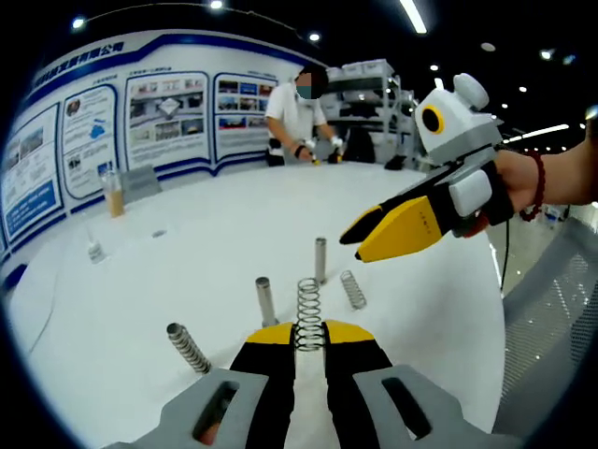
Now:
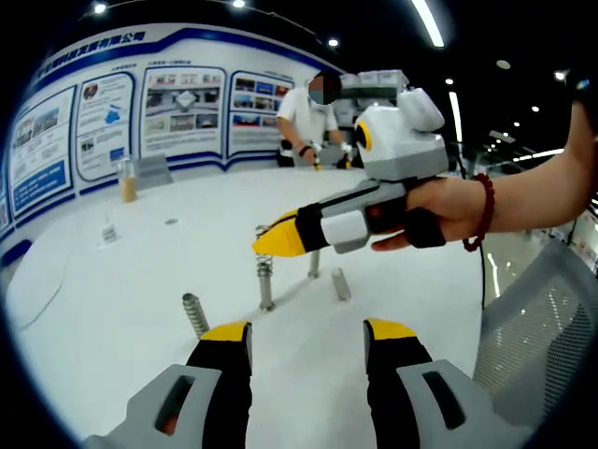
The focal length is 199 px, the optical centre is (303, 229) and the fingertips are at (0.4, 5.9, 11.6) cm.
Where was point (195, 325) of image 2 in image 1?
[188, 359]
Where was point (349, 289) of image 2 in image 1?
[363, 295]
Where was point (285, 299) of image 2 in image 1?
[291, 313]
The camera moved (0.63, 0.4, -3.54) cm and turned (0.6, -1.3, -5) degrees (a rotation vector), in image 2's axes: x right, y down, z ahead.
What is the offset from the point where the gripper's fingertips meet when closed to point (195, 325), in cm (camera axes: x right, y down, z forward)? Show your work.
Match in image 1: (188, 359)
Lens distortion: too large to triangulate
Depth by eye ~ 14.8 cm
Right of the camera ~ -10.0 cm
Down from the camera ~ 8.9 cm
Offset = (right, down, depth) - fingertips = (-10.0, 8.9, 14.8) - (0.4, 5.9, 11.6) = (-10.4, 3.0, 3.2) cm
Would the fingertips close on that exact spot? no
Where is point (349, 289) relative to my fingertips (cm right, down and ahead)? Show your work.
Match in image 1: (363, 295)
Lens distortion: small
With the camera's turn undone = (363, 295) rotated by (-0.6, 1.3, 5) degrees = (362, 303)
Shift in y = 303 - 289 = 14 px
Pixels from centre = 303 - 229 = 74 px
Depth = (focal length * move down - pixels from centre * move ahead) / shift = (199 * 0.4 - 74 * (-3.54)) / 14 = (79.6 - (-261.96)) / 14 = 341.56 / 14 = 24.4 cm
Right of the camera ~ 5.9 cm
Down from the camera ~ 7.8 cm
Offset = (right, down, depth) - fingertips = (5.9, 7.8, 24.4) - (0.4, 5.9, 11.6) = (5.5, 1.9, 12.8) cm
Would the fingertips close on that exact spot? no
